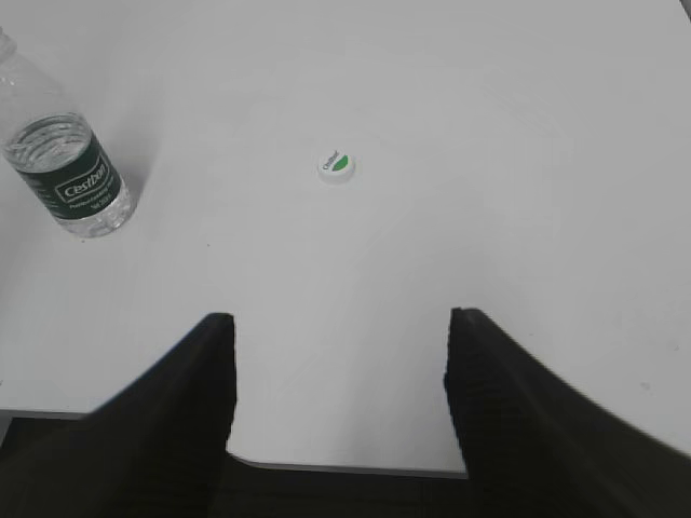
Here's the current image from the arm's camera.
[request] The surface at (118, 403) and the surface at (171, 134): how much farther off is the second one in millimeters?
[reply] 411
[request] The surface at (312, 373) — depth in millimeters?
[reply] 360
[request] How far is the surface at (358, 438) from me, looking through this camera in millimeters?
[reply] 336
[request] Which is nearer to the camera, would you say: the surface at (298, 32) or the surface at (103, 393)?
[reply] surface at (103, 393)
